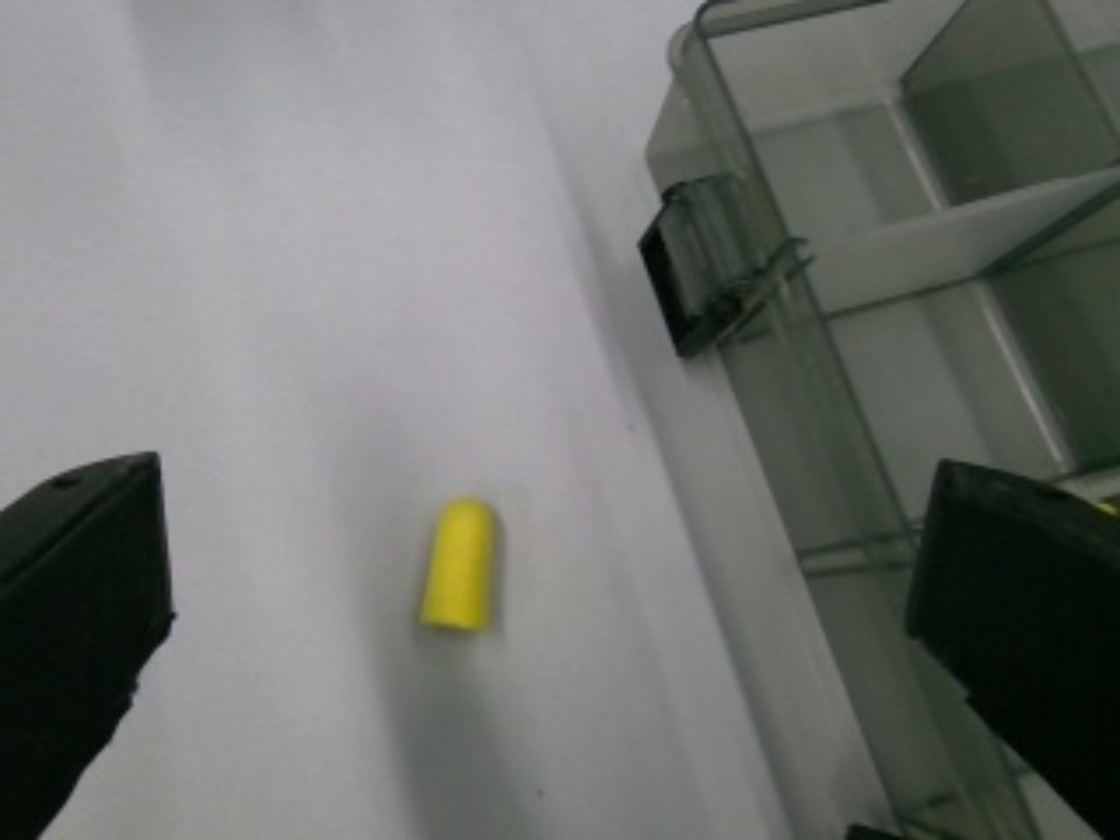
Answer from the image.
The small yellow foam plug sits 0.141 m from the camera.
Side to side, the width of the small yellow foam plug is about 0.012 m.
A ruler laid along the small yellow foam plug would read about 0.025 m.
